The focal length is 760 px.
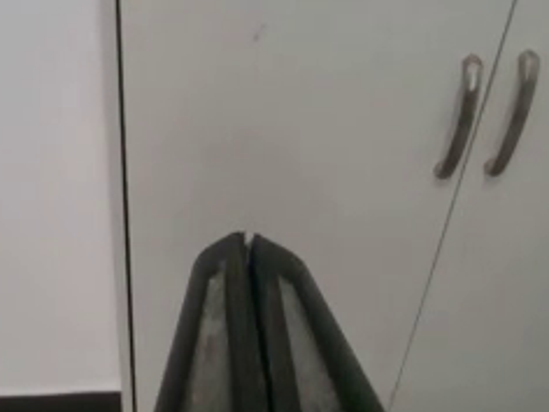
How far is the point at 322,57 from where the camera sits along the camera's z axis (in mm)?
461

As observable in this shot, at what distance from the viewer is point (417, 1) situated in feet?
1.490

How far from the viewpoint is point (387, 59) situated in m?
0.472

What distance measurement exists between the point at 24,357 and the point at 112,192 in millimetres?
535

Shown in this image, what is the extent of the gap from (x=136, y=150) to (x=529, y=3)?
244mm

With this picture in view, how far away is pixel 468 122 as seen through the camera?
0.505m

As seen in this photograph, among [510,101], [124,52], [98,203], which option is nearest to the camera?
[124,52]

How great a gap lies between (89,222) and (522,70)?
1.597 feet

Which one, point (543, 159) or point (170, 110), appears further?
point (543, 159)

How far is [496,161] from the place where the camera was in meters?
0.532

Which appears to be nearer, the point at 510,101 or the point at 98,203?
the point at 510,101

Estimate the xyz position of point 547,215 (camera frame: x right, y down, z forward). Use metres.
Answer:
(0.194, 0.009, 0.578)

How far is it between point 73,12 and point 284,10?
312 millimetres

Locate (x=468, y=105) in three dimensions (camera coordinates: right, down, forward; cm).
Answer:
(11.7, -6.0, 49.8)

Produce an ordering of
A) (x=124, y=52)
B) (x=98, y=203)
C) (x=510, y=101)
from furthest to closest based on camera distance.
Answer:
(x=98, y=203)
(x=510, y=101)
(x=124, y=52)

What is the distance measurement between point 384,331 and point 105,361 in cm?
45.3

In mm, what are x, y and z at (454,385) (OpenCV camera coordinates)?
(158, 161, 687)

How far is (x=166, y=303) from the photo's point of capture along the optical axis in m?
0.546

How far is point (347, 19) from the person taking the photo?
0.451m

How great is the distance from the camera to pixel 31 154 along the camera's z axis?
0.755 m

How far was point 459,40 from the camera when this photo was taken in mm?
477

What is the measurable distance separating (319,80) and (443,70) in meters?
0.078
